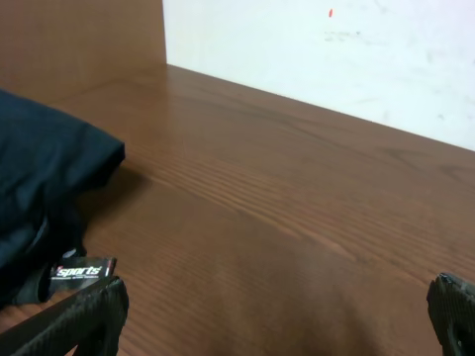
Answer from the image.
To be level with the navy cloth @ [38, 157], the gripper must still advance 17 cm.
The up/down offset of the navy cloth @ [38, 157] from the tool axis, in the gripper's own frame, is 3 cm down.
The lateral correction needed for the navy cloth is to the left.
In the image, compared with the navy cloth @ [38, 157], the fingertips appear lower.
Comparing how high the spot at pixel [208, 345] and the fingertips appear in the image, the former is lower.
